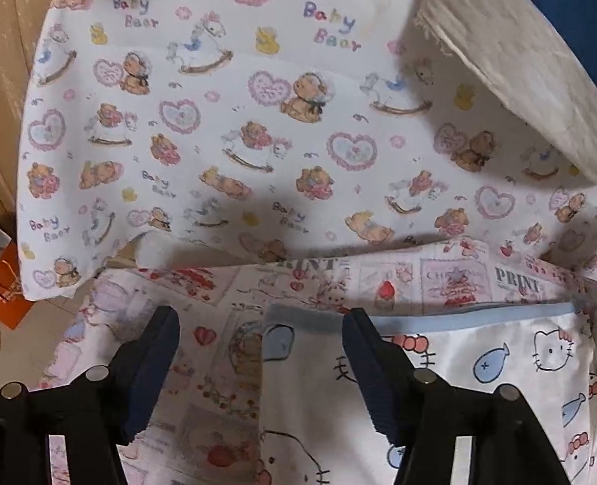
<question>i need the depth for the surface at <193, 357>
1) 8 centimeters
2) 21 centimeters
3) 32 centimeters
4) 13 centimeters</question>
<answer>4)</answer>
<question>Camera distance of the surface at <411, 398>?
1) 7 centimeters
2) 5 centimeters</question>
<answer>1)</answer>
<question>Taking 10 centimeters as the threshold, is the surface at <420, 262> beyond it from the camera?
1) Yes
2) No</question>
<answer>1)</answer>
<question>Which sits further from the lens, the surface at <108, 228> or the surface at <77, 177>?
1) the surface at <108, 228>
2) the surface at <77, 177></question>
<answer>1)</answer>
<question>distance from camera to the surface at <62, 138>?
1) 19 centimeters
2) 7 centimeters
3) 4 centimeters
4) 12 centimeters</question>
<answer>1)</answer>
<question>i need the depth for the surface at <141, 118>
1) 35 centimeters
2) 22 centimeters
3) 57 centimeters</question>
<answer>2)</answer>
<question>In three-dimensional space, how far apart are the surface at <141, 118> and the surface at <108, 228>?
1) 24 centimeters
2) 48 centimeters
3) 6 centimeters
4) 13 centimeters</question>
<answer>4)</answer>
